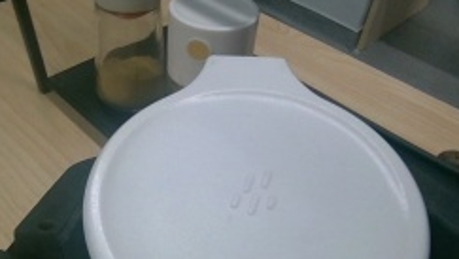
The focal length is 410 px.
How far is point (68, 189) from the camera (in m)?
0.085
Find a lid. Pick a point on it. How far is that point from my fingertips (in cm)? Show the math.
Where the fingertips would meet: pixel (234, 179), depth: about 11.2 cm
Lid: pixel (257, 212), depth: about 7.6 cm
Forward = object depth - fingertip depth = 7.6 - 11.2 = -3.6 cm
Right of the fingertips: about 0.2 cm
Down from the fingertips: about 0.4 cm
Total distance = sqrt(forward^2 + right^2 + down^2) = sqrt((-3.6)^2 + 0.2^2 + 0.4^2) = 3.6 cm
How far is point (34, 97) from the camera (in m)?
0.472
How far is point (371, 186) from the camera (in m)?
0.080
